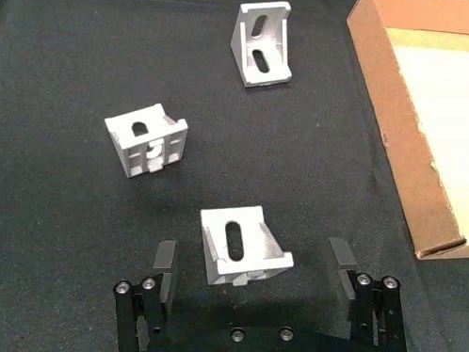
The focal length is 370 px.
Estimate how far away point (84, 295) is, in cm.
18.3
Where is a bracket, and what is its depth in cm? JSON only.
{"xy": [259, 40], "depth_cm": 27.3}
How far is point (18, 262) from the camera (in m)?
0.185
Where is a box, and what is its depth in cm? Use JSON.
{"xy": [442, 55], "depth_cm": 31.8}
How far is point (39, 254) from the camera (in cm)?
18.8
